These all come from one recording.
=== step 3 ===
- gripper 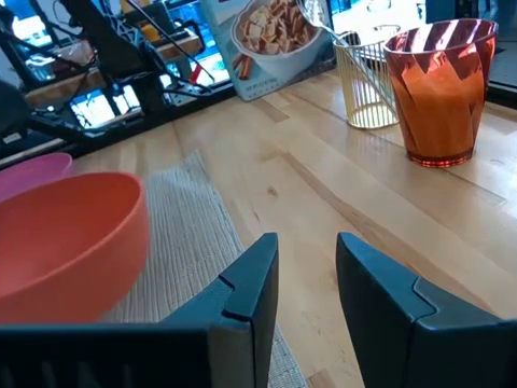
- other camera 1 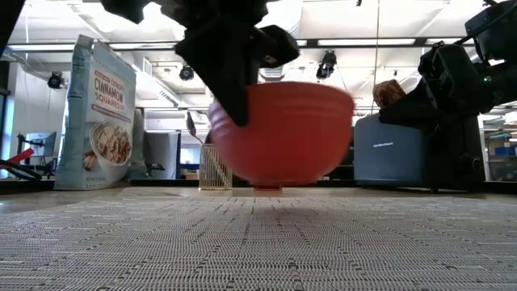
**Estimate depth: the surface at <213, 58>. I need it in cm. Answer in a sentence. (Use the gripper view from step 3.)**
Looking through the camera, the surface at <213, 58> is about 71.1cm away.

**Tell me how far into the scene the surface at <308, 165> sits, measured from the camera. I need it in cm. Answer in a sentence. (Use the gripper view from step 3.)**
The z-distance from the camera to the surface at <308, 165> is 40.6cm.

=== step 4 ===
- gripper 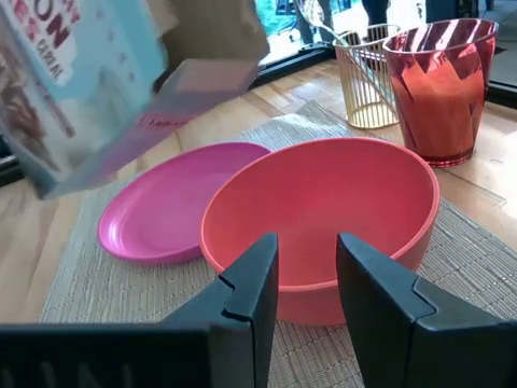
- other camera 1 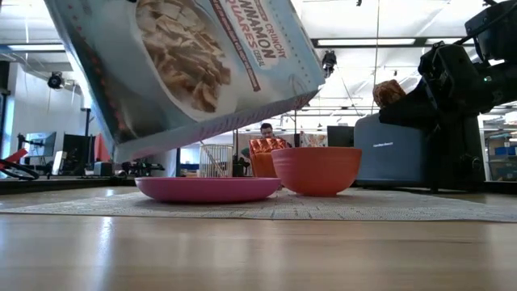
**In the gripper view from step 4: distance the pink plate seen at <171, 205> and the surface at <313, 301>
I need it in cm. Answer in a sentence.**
The pink plate seen at <171, 205> and the surface at <313, 301> are 26.9cm apart.

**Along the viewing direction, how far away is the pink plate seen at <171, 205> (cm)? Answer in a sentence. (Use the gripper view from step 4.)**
The pink plate seen at <171, 205> has a depth from the camera of 41.0cm.

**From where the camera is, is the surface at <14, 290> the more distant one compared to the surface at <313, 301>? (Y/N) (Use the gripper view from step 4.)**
Y

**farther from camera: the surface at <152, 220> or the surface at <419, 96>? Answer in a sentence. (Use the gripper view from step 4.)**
Between the surface at <152, 220> and the surface at <419, 96>, the greater distance from the camera belongs to the surface at <152, 220>.

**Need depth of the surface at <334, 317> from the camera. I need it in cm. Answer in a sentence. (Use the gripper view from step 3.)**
The picture puts the surface at <334, 317> at a depth of 23.4cm.

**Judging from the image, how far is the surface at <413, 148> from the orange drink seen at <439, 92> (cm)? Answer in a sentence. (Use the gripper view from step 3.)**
A straight line from the surface at <413, 148> to the orange drink seen at <439, 92> would be 6.9cm long.

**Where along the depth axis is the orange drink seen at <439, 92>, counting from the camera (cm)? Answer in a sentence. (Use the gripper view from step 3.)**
From the lens, the orange drink seen at <439, 92> is about 27.9cm away.

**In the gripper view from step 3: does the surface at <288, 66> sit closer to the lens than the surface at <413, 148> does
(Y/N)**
N

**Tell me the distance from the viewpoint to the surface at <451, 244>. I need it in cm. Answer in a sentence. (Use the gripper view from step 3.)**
Seen from the camera, the surface at <451, 244> lies at a depth of 25.0cm.

